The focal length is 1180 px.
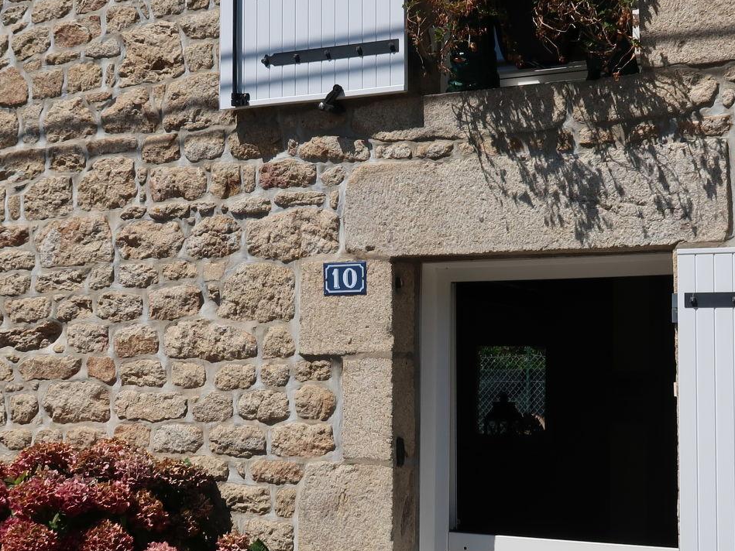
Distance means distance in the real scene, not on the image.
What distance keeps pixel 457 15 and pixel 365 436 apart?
1448mm

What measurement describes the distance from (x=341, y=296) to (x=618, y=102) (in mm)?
1142

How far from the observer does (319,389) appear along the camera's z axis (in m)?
4.14

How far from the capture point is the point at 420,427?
13.6 feet

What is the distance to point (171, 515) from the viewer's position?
406 centimetres

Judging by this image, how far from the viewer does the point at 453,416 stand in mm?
4206

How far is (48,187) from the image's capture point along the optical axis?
188 inches

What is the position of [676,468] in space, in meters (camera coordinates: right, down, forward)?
(1.05, 0.66, 3.99)

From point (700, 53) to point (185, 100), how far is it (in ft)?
6.33

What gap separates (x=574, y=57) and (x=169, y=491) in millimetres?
2044

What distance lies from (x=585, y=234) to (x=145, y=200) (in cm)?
176

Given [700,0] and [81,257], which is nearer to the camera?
[700,0]

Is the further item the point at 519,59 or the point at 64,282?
the point at 64,282

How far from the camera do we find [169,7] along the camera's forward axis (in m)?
4.58

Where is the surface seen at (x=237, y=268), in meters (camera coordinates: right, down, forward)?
(-0.48, -0.03, 4.34)

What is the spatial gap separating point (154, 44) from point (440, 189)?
1390mm

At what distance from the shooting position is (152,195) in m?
4.54

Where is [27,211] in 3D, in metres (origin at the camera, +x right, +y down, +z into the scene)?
(-1.38, -0.26, 4.81)

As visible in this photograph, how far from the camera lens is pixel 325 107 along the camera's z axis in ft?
13.6

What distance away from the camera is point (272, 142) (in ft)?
14.1

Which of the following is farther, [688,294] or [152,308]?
[152,308]
